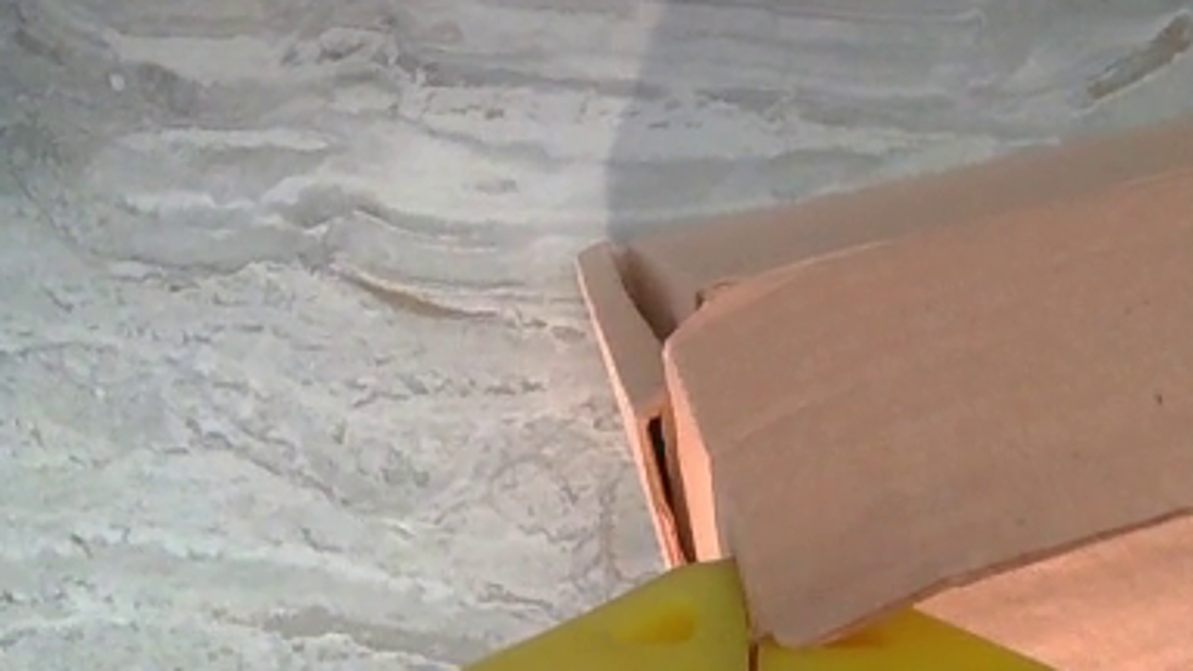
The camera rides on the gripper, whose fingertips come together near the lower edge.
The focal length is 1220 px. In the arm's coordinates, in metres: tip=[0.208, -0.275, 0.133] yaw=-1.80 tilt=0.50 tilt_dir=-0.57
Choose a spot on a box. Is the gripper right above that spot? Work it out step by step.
Box: pixel (1172, 405)
Spot straight below the gripper: (623, 398)
Offset right in the picture ≈ 0.031 m
Offset up in the picture ≈ 0.018 m
Picture right, in the arm's axes = (cos(yaw), sin(yaw)) = (cos(-1.80), sin(-1.80)) = (-0.227, -0.974)
Picture up, in the arm's axes = (-sin(yaw), cos(yaw)) = (0.974, -0.227)
Move = offset right · picture right + offset up · picture up = 0.031 · (-0.227, -0.974) + 0.018 · (0.974, -0.227) = (0.010, -0.034) m
Target = tip + move = (0.208, -0.275) + (0.010, -0.034) = (0.218, -0.309) m
Distance to move = √(0.010² + (-0.034)²) = 0.035 m
Lined up (within 0.02 m)? 0.035 ≥ 0.02, so no
